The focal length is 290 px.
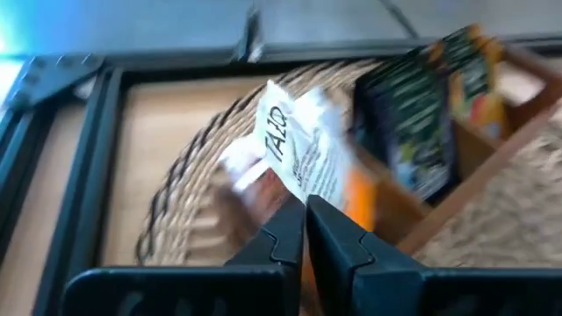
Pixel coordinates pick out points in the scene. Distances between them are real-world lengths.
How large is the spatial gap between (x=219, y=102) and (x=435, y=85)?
16.7 centimetres

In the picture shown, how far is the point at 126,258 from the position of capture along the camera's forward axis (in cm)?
16.7

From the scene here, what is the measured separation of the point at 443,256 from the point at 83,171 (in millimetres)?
235

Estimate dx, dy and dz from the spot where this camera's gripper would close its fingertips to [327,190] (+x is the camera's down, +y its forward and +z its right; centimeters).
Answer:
(-0.6, 1.8, 1.0)

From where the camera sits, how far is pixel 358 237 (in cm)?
7.2

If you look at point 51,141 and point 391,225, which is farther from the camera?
point 51,141

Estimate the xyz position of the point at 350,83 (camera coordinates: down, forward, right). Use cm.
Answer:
(-7.2, 26.8, 6.4)

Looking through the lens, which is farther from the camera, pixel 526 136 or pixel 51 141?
pixel 51 141

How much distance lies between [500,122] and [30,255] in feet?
1.038

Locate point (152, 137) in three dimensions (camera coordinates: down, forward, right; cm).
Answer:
(-1.8, 22.2, -10.2)

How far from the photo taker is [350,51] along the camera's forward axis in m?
0.284

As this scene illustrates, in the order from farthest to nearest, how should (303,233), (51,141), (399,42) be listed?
(399,42), (51,141), (303,233)

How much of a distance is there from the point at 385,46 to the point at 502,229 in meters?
0.197

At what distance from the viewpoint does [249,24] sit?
26.4 centimetres

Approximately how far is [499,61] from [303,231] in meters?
0.227

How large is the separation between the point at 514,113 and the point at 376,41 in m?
0.147

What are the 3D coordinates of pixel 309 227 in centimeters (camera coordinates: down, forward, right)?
(2.2, 9.4, 0.9)

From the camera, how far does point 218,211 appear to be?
18.8 centimetres

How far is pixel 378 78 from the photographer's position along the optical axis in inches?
6.16

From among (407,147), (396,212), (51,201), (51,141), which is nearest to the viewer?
(396,212)

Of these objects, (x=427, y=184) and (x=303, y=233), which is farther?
(x=427, y=184)

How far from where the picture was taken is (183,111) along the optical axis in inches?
9.49

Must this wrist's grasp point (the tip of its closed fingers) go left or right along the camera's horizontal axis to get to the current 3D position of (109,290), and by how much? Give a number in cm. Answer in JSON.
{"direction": "left", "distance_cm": 3.1}

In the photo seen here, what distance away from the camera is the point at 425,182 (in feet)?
0.547

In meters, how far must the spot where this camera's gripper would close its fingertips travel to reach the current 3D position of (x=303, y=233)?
0.035

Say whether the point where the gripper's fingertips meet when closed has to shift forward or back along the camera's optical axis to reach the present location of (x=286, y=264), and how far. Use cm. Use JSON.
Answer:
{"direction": "back", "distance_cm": 5.1}

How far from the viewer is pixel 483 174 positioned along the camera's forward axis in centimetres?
16.0
